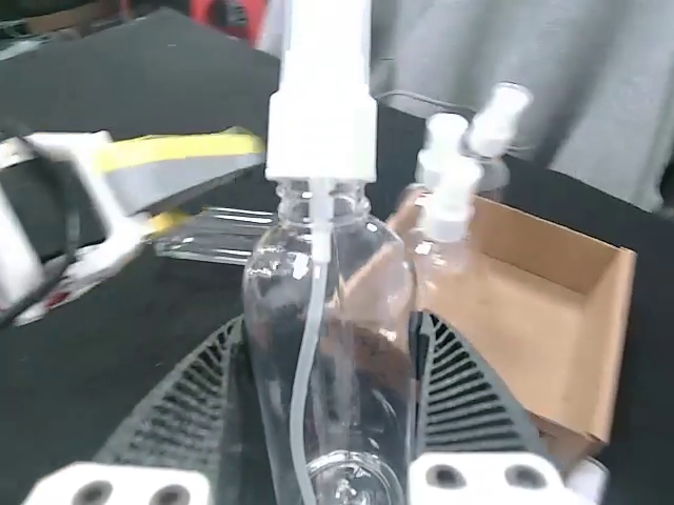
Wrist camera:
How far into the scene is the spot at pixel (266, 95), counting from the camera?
Close to 51.7 centimetres.
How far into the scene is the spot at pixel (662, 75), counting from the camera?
Close to 49.3 centimetres.
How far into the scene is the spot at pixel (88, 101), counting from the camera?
Close to 48.9 centimetres.
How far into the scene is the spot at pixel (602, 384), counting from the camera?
Close to 24.0 centimetres.
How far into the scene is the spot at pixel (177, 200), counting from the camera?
Close to 16.9 centimetres.
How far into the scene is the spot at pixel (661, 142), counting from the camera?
Close to 52.6 centimetres.
